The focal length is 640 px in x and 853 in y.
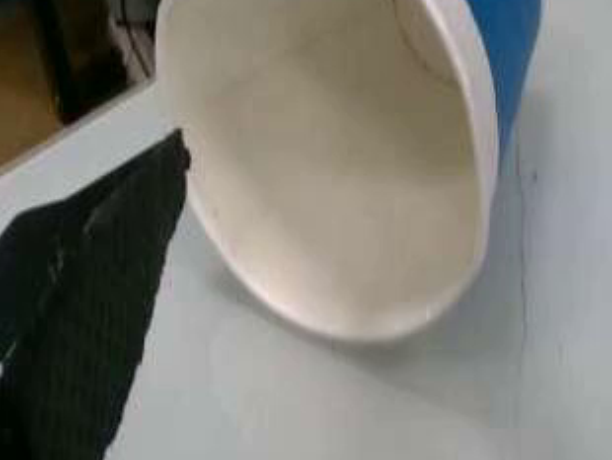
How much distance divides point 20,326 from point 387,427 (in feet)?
0.302

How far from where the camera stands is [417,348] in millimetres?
161

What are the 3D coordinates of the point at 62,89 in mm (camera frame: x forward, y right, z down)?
(1721, -621, -274)

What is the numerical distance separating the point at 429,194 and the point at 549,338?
5.2cm

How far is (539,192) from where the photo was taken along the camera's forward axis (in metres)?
0.191

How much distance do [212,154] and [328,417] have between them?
0.061m

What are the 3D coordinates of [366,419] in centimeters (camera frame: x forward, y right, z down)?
(15.1, 1.4, 3.3)

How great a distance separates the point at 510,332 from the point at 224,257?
7.7 centimetres

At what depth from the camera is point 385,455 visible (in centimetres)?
14.4

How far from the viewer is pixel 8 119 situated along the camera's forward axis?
5.925ft

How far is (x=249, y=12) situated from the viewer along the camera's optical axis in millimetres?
161

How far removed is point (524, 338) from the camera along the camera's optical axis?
158mm

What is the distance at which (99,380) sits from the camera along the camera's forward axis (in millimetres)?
91

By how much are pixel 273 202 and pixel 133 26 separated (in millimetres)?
1609

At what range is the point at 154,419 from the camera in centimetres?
15.9

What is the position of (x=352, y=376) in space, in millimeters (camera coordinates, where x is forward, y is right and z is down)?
(159, 12, 27)

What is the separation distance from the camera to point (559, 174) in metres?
0.195

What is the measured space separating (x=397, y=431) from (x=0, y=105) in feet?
6.310
